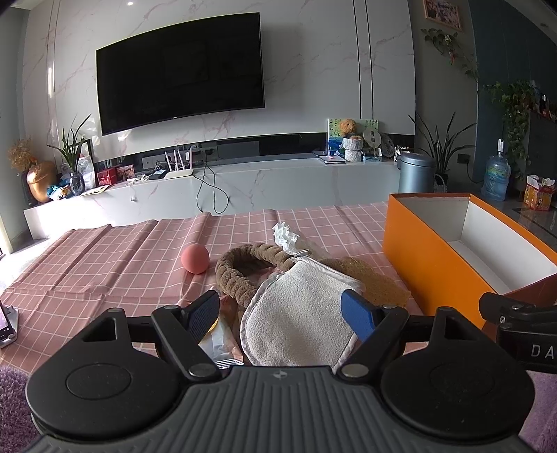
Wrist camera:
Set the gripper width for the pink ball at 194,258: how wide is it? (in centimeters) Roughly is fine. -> 5 centimeters
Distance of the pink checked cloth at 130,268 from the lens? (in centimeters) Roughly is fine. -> 47 centimeters
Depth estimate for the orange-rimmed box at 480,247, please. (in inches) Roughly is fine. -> 16 inches
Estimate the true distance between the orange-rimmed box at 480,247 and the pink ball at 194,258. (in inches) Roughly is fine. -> 22 inches
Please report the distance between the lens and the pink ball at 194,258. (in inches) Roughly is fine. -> 17 inches
